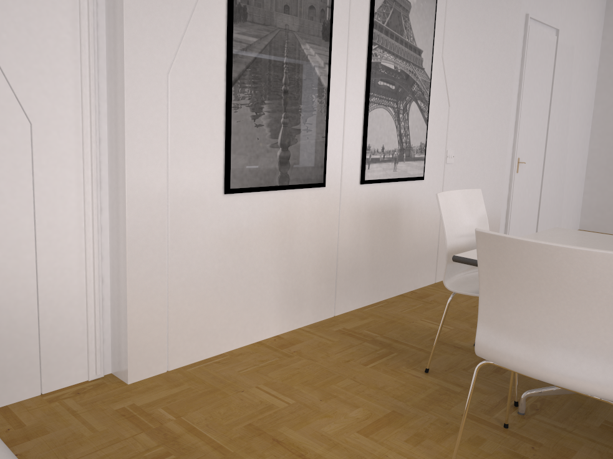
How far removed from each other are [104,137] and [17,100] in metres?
0.40

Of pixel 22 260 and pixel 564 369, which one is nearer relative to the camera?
pixel 564 369

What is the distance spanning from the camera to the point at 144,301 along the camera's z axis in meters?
2.62

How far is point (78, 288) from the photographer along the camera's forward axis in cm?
255

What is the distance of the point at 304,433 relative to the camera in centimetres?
228

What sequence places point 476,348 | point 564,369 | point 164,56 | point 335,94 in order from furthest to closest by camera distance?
point 335,94 > point 164,56 > point 476,348 > point 564,369

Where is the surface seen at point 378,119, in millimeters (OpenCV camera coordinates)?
(486, -742, 3700)

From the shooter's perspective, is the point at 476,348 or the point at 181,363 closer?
the point at 476,348

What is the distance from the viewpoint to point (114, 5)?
7.80ft

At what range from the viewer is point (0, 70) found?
7.12ft

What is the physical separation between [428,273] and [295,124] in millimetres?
1988

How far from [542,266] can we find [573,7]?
5.90m

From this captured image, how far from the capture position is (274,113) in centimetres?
301

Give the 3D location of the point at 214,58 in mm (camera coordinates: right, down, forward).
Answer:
(-453, -839, 2695)

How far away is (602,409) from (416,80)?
7.94ft

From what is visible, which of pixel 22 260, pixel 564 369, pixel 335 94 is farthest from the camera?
pixel 335 94

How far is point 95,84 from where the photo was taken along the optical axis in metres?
2.44

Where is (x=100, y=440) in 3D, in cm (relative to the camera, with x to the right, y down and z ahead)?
(-80, 82, 217)

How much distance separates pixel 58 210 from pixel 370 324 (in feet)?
6.61

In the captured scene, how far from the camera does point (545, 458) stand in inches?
85.6

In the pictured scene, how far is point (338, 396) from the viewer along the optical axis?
2.60 metres

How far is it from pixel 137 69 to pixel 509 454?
2221 millimetres

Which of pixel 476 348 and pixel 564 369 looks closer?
pixel 564 369
